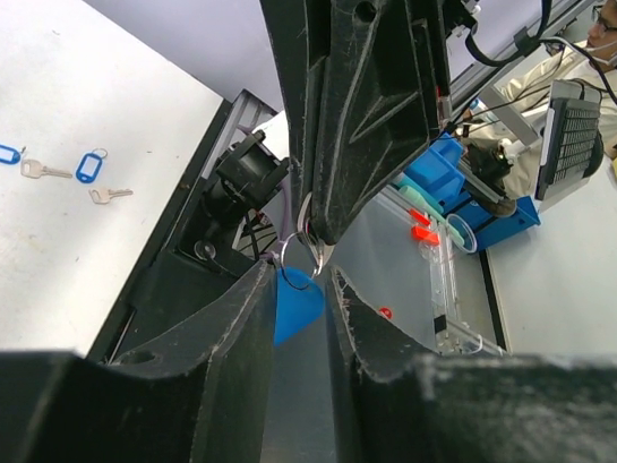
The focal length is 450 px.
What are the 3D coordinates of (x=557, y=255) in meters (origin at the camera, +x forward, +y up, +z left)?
(2.457, -0.133, -1.391)

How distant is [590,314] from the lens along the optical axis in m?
2.165

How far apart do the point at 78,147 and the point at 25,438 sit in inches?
23.87

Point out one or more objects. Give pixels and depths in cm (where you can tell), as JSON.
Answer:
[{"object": "keyring", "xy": [296, 253]}, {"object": "keys", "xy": [45, 170], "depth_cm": 51.7}, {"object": "desk", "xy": [91, 79], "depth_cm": 62.7}, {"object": "blue tag", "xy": [294, 303], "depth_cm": 15.3}]

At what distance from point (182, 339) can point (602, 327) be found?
249.8 centimetres

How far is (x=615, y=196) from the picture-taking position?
234.3 centimetres

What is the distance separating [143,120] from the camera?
25.66 inches

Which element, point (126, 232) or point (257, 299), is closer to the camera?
point (257, 299)

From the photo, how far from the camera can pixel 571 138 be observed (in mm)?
657

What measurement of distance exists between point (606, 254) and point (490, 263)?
0.681 metres

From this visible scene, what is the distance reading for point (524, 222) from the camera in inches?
103.24

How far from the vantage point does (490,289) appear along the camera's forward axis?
8.978 feet

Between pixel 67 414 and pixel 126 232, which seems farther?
pixel 126 232

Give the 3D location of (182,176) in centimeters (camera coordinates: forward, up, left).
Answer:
(64.7, 8.1, 18.2)

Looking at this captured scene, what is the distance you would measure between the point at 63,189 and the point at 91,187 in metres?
0.032

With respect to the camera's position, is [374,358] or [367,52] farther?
[367,52]

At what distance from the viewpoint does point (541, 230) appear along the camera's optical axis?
261.0 centimetres

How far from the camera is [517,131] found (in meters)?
0.823
